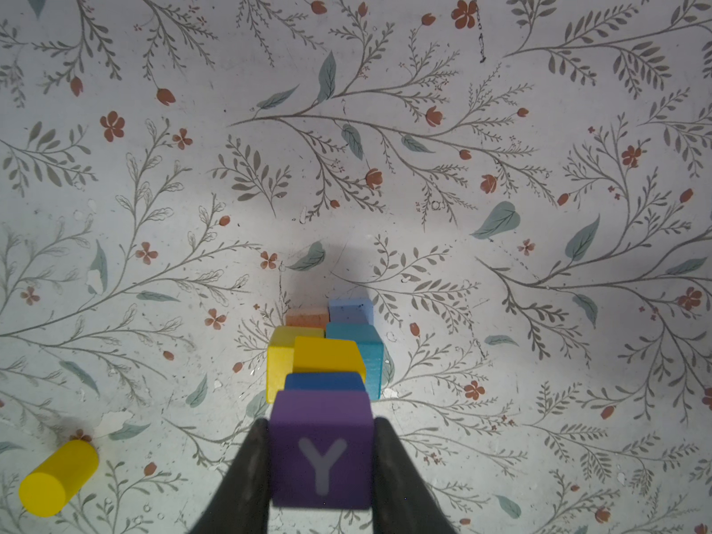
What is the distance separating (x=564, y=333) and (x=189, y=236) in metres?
0.272

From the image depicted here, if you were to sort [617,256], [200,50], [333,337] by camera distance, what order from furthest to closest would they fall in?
[617,256], [200,50], [333,337]

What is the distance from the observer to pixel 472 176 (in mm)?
211

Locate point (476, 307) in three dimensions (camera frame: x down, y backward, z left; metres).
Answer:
(0.027, -0.223, -0.083)

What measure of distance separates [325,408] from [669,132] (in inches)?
11.09

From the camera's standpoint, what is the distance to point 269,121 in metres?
0.191

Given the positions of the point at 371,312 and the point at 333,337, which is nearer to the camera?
the point at 333,337

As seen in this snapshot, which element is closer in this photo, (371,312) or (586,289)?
(371,312)

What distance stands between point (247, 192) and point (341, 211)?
0.064 m

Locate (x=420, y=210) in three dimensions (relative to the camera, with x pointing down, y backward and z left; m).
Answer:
(-0.036, -0.210, -0.042)

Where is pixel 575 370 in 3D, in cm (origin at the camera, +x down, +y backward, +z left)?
(7.0, -23.8, -15.8)

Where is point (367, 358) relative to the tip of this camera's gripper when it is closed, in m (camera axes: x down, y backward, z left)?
(-0.007, -0.060, -0.016)

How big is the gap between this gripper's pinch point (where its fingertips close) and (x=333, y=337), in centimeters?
6.6

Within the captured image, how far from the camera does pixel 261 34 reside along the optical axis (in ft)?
0.603

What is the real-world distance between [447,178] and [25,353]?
1.039ft

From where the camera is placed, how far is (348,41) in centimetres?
19.1

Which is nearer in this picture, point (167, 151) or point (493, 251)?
point (167, 151)

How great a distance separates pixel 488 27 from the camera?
200 millimetres

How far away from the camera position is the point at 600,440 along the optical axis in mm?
247

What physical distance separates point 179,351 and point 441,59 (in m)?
0.255

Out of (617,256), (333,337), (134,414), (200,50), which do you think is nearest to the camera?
(333,337)

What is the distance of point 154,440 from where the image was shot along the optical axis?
0.681 ft

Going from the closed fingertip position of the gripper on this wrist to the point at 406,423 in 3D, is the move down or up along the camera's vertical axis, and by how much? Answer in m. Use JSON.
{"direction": "down", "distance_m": 0.058}

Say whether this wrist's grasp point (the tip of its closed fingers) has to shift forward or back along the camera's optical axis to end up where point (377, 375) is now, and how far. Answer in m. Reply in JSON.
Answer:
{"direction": "forward", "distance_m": 0.062}

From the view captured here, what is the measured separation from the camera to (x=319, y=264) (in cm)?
20.6

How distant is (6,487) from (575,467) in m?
0.430

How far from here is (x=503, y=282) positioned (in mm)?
223
